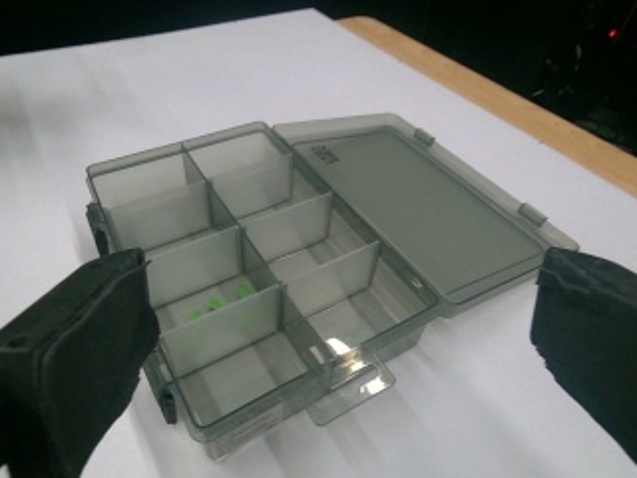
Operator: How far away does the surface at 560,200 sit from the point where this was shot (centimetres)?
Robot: 35.7 centimeters or so.
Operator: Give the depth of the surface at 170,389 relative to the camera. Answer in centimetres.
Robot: 18.8 centimeters from the camera.
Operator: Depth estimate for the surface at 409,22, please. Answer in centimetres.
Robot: Estimated at 132.0 centimeters.
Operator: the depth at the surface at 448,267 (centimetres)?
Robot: Estimated at 28.3 centimeters.
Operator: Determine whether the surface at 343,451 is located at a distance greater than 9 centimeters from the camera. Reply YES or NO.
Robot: YES.
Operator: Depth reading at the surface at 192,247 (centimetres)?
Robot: About 23.4 centimeters from the camera.
